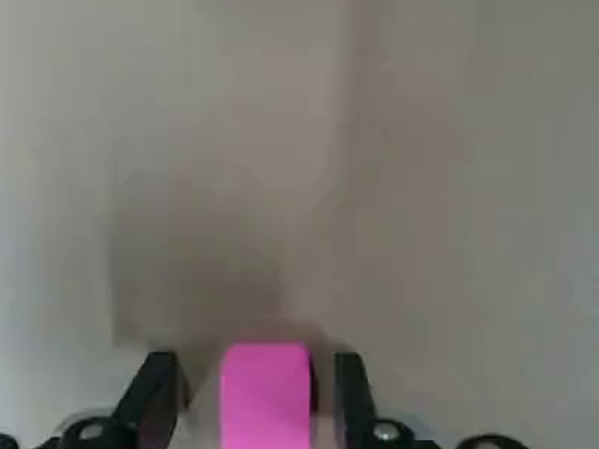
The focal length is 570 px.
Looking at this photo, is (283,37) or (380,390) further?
(380,390)

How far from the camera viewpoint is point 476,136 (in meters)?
0.143

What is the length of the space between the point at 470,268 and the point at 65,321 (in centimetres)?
10.9

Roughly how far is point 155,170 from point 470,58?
3.29 inches

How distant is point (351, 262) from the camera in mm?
151

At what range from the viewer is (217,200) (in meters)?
0.147

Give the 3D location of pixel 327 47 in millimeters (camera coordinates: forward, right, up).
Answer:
(138, 7, 43)

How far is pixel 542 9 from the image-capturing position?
136mm

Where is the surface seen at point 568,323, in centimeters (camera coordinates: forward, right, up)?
(15.5, 7.2, -2.6)

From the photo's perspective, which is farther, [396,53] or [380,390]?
[380,390]

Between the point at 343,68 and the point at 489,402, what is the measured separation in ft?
0.324

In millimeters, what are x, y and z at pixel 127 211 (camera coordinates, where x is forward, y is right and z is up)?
(148, -45, 4)

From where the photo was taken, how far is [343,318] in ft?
0.507

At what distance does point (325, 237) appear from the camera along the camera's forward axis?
14.9 centimetres

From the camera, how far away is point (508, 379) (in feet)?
0.519

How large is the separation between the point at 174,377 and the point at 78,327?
0.103ft

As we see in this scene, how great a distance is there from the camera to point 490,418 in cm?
16.1

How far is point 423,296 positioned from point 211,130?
0.231 ft

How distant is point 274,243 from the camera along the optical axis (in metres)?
0.150

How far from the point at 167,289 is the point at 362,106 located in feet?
0.230
